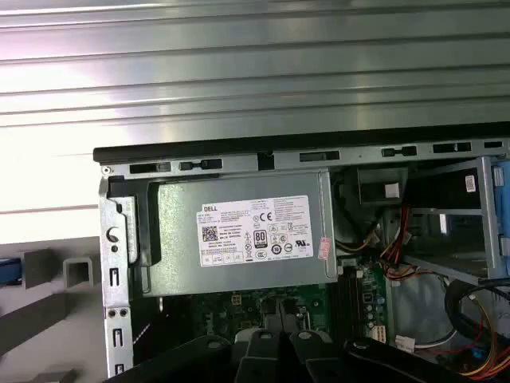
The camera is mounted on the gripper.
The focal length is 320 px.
(1) Moving the white printed label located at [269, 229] so it sits at the grey holder block located at [84, 269]: farther from the camera, or closer to the camera?
Solution: Farther
(2) To bring the grey holder block located at [84, 269] to the white printed label, is the motion to the right or to the left in the image?
Solution: Right
(3) Can you tell me if the white printed label is too wide for a gripper that opens to 0.09 metres? Return a boolean.
Solution: False
